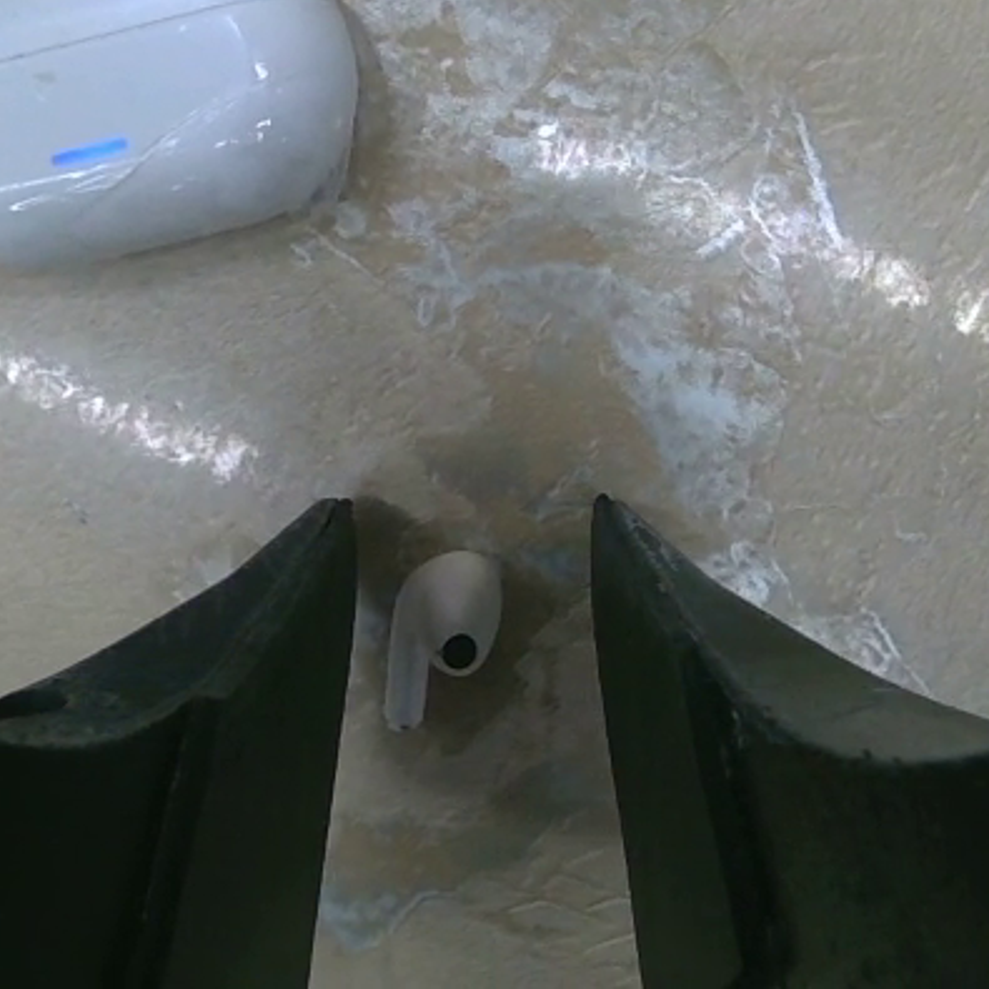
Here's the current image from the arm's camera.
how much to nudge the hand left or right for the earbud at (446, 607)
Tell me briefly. 4 millimeters to the left, roughly.
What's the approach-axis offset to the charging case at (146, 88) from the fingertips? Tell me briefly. The charging case: 27 millimeters.
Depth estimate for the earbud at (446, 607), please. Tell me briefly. About 146 millimeters from the camera.
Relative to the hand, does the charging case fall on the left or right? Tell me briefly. Left, I think.
